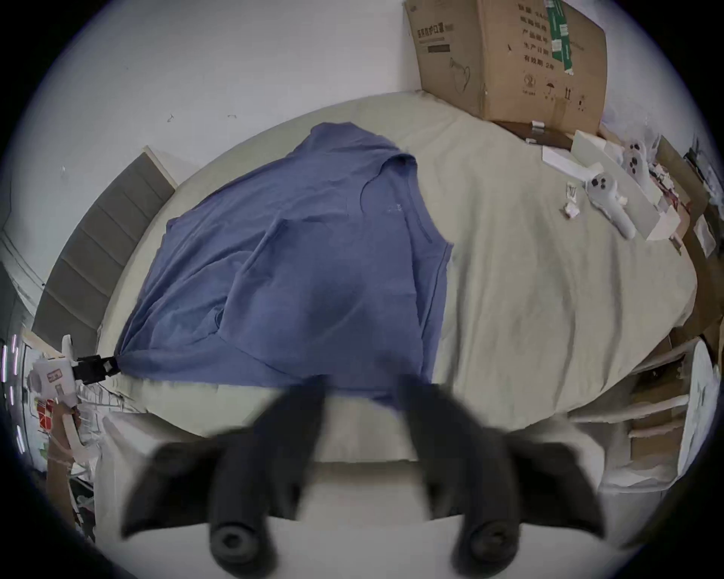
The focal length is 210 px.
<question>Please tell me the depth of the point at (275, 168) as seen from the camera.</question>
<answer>Around 40 centimetres</answer>
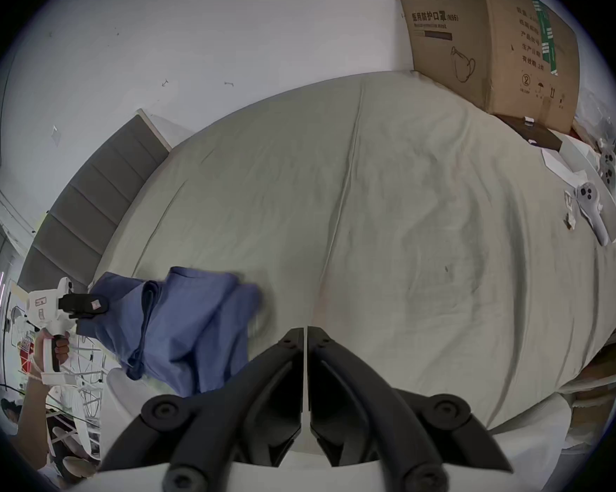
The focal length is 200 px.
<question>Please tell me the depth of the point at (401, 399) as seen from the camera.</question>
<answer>Around 5 centimetres</answer>
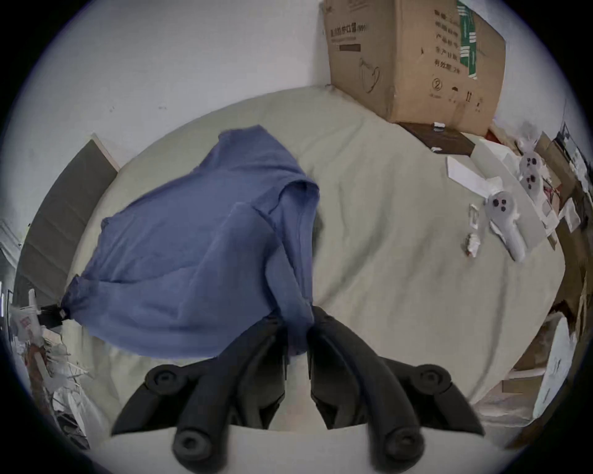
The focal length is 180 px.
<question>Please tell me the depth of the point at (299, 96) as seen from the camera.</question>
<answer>Around 57 centimetres</answer>
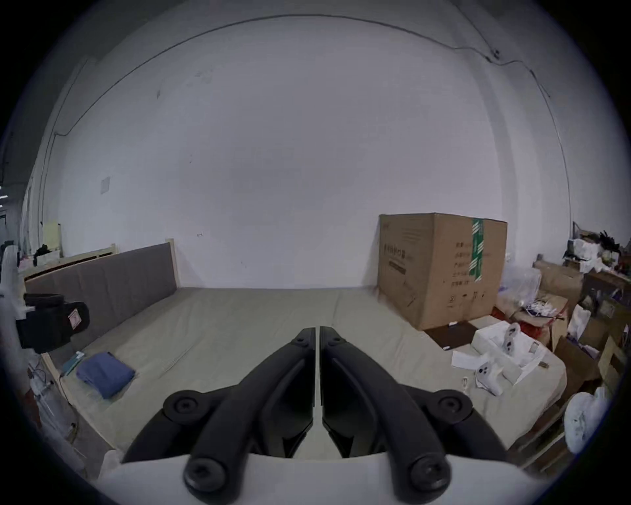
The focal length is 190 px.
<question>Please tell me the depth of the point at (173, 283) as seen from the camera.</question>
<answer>Around 112 centimetres</answer>
